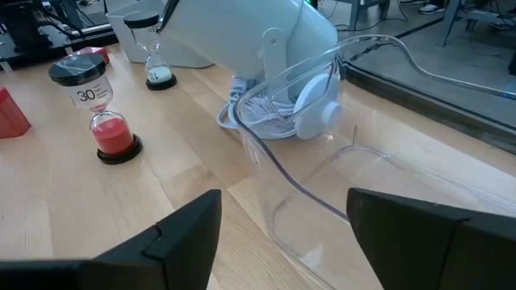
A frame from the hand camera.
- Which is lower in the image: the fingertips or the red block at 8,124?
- The fingertips.
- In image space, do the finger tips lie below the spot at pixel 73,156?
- Yes.
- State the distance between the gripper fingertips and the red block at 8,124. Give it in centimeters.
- 39.3 centimetres.
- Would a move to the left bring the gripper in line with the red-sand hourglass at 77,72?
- Yes.
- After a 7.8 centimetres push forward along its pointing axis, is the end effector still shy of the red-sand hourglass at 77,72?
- Yes.
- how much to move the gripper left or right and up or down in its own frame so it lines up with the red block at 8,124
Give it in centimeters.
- 31.6 centimetres left, then 2.9 centimetres down.
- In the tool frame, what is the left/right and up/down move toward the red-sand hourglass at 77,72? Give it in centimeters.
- 16.6 centimetres left, then 3.8 centimetres up.
